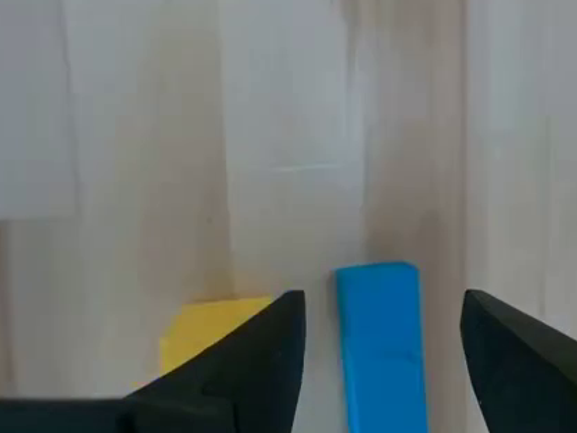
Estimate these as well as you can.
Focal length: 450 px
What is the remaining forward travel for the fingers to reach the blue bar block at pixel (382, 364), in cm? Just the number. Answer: 2.1
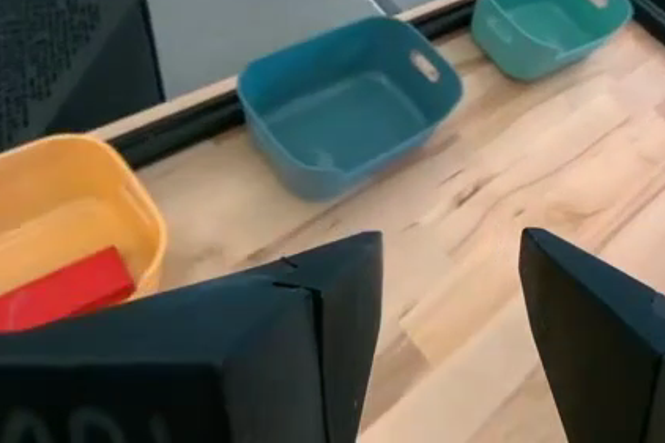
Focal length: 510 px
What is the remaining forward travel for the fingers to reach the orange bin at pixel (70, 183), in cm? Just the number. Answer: 19.0
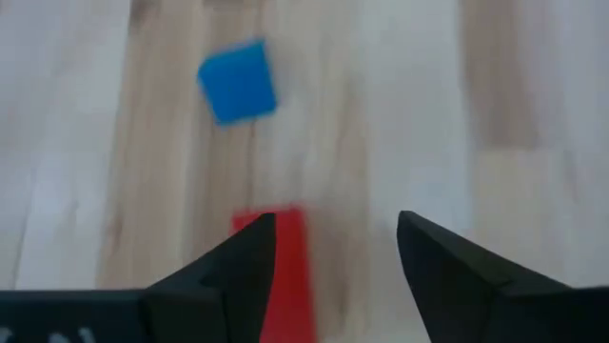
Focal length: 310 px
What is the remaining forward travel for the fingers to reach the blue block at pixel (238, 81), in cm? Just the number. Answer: 5.3
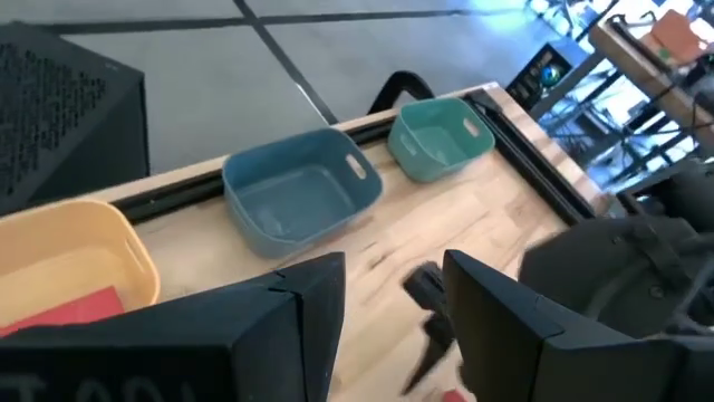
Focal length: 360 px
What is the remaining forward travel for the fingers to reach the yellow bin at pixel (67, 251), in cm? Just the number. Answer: 15.7
